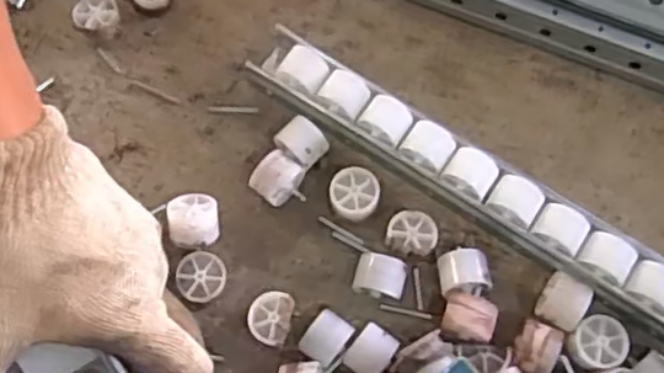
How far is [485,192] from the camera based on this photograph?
0.544 metres

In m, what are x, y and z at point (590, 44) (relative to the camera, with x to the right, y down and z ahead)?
(0.199, -0.109, 0.593)

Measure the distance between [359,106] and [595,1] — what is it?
0.194 metres

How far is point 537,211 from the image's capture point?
538mm

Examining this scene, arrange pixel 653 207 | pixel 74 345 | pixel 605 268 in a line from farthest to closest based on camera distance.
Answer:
pixel 653 207 > pixel 605 268 > pixel 74 345

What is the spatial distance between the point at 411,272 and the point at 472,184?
0.077 m

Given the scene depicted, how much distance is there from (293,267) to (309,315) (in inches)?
1.46

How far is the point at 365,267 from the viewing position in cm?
54.1

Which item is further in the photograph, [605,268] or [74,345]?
[605,268]

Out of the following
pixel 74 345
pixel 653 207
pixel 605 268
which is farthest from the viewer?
pixel 653 207

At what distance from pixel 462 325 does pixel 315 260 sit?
0.115 m

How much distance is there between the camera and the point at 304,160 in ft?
1.825

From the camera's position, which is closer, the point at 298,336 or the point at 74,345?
the point at 74,345

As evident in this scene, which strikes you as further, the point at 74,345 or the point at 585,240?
the point at 585,240

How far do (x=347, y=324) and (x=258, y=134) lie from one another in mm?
159

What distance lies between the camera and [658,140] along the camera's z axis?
598mm

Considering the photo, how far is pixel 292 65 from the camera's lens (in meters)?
0.568

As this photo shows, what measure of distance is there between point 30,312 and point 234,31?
0.372 meters

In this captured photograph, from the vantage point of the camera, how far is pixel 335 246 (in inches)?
22.25

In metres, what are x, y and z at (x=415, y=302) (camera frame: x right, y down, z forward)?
(0.059, 0.082, 0.551)

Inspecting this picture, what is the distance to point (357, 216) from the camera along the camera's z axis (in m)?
0.550

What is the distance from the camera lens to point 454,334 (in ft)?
1.716

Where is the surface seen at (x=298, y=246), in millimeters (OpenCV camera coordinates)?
(-25, 44, 565)
